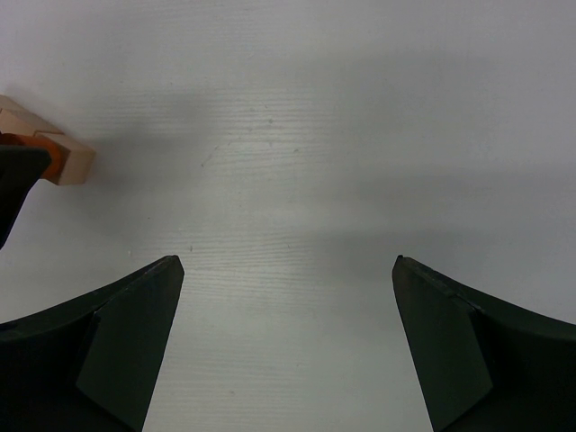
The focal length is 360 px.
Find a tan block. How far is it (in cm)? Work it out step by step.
Pixel: (78, 155)
Edge pixels: (67, 136), (67, 184)
Apparent size = 184 - 136 = 48 px
Real size ≈ 3.8 cm
Depth = focal length × real size / apparent size = 360 × 3.8 / 48 = 28.5 cm
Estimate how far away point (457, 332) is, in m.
0.09
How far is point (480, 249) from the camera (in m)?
0.27
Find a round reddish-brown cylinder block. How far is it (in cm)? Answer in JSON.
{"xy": [55, 153], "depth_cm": 24.8}
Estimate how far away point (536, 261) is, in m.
0.26
